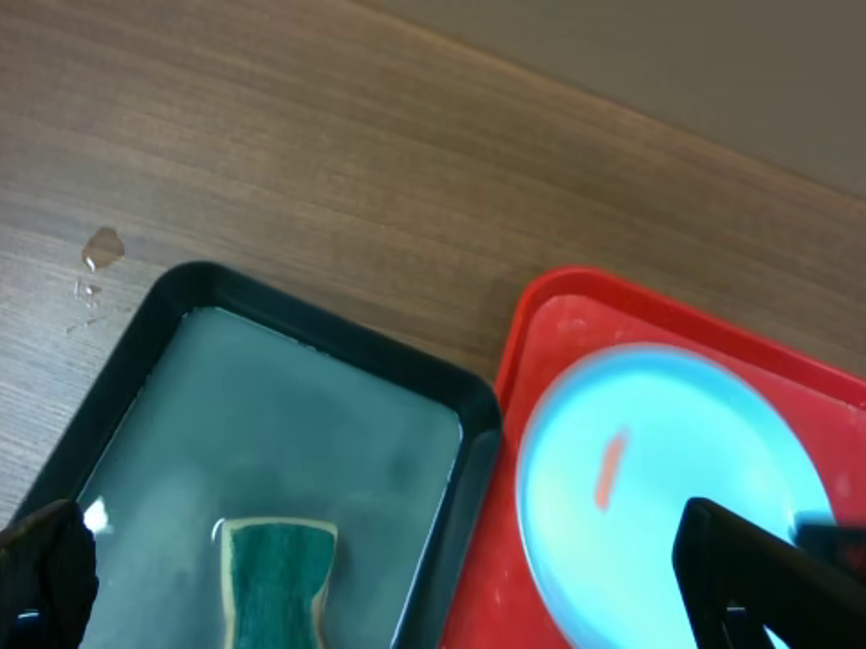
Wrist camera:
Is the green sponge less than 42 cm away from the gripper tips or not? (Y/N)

Y

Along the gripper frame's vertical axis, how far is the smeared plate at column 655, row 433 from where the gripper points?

down by 13.8 cm

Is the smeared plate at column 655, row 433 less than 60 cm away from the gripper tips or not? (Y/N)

Y

